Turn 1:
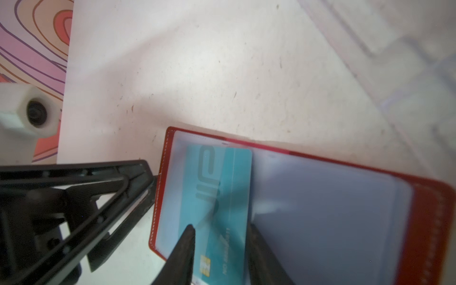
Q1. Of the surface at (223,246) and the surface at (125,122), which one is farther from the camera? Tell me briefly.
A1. The surface at (125,122) is farther.

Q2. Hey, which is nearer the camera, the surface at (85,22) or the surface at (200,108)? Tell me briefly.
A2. The surface at (200,108) is closer.

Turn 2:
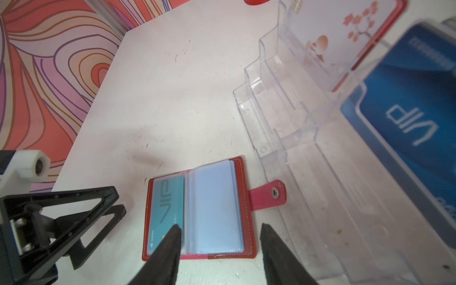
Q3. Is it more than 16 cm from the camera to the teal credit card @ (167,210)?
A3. Yes.

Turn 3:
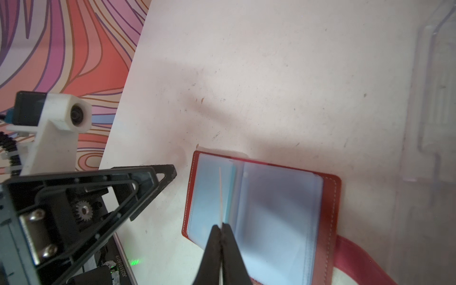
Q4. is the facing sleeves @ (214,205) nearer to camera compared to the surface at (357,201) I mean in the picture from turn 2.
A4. No.

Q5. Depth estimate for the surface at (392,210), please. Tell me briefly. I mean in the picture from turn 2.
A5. Somewhere near 13.3 cm.

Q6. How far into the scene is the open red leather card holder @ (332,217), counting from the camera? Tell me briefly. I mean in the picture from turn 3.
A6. The depth is 12.0 cm.

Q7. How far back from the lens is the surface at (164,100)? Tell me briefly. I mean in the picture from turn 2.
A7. Looks like 32.8 cm.

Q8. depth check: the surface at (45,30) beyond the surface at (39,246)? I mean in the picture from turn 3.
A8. Yes.

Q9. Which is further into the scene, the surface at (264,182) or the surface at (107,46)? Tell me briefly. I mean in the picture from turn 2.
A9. Looks like the surface at (107,46).

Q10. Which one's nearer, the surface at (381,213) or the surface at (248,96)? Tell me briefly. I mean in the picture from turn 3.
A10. Pretty sure it's the surface at (381,213).

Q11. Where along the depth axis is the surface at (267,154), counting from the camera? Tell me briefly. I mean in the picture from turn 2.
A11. It's roughly 19.7 cm from the lens.

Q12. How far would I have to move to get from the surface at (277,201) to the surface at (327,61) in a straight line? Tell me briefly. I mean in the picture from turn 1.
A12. I get 7.6 cm.

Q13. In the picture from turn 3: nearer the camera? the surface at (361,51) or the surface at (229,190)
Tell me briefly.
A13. The surface at (361,51) is nearer the lens.

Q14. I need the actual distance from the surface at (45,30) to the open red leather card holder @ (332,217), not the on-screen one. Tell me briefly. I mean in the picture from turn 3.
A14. I get 57.5 cm.

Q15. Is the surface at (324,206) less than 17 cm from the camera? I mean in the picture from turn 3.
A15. Yes.

